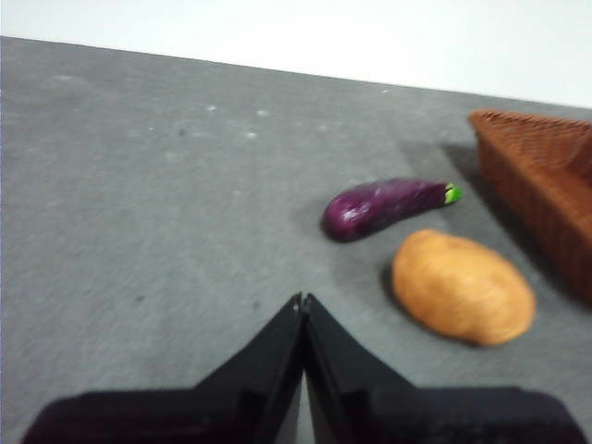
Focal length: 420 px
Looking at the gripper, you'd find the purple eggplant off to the right in this shot.
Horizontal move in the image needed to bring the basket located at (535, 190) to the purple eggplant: left.
